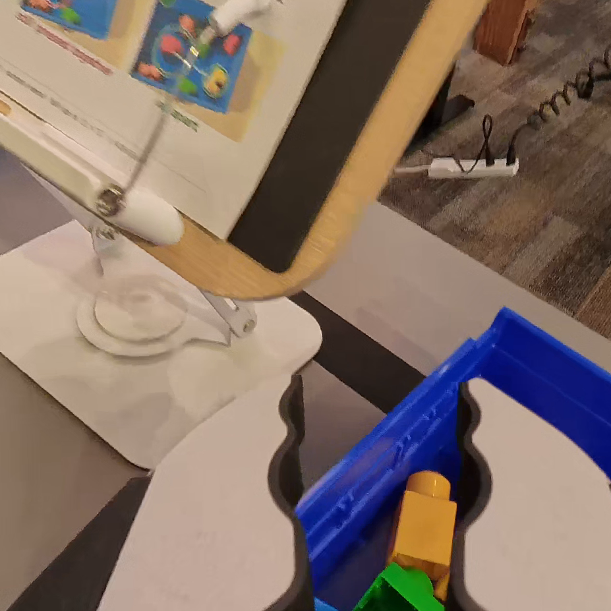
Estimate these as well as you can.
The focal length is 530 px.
### What depth does the camera see the surface at <325, 136> at? Reply in plain English.
The surface at <325, 136> sits 20.5 cm from the camera.

### what is distance of the surface at <451, 466> to the camera
Reply in plain English.
Measured from the camera, the surface at <451, 466> is 33.5 cm away.

### Going by depth from the camera, is the surface at <550, 93> the nearer one relative to the surface at <577, 563>? Answer yes or no.
No.

### State how much farther from the camera the surface at <25, 189> is than the surface at <169, 473>. Reply in plain English.
Behind the surface at <169, 473>, at a greater camera distance, sits the surface at <25, 189>, by 41.2 cm.

